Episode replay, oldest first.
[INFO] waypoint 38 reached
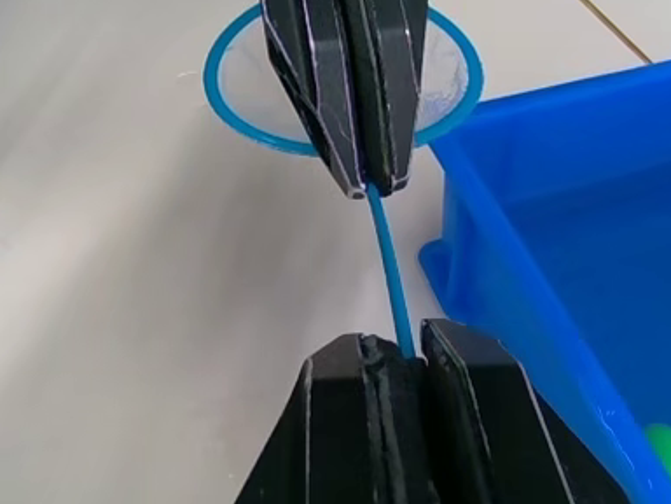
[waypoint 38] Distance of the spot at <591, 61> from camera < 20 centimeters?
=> No.
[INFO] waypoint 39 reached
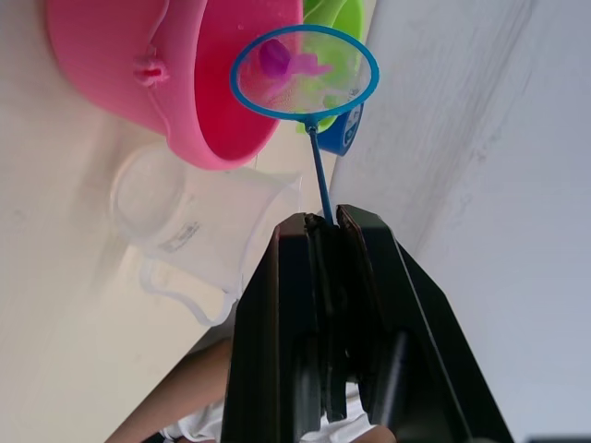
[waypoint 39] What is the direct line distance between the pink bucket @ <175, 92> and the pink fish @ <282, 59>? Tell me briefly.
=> About 8.0 centimeters apart.
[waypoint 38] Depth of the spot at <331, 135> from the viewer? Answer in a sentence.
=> The depth is 13.1 centimeters.
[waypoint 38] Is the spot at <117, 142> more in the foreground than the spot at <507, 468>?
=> No.
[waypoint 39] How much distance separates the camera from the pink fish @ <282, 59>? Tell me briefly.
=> Approximately 20.7 centimeters.
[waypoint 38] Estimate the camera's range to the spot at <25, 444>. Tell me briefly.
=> 24.8 centimeters.
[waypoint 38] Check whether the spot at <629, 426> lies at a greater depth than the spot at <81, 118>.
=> No.
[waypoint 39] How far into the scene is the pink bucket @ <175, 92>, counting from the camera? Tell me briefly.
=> Estimated at 15.1 centimeters.
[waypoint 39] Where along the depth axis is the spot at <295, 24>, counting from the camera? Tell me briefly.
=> About 21.5 centimeters from the camera.
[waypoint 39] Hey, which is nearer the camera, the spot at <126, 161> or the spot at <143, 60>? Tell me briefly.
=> the spot at <143, 60>
